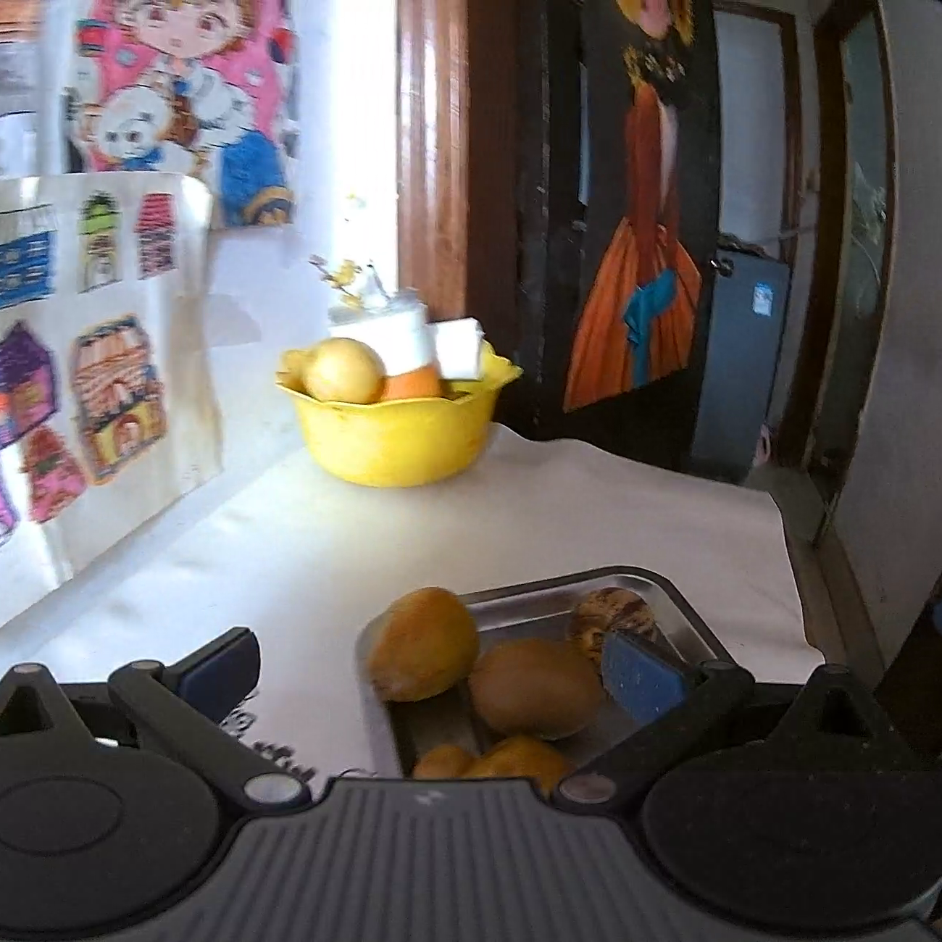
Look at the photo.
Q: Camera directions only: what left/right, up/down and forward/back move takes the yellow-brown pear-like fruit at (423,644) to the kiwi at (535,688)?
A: right: 0.051 m; down: 0.015 m; back: 0.025 m
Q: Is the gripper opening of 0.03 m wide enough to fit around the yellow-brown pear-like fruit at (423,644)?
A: no
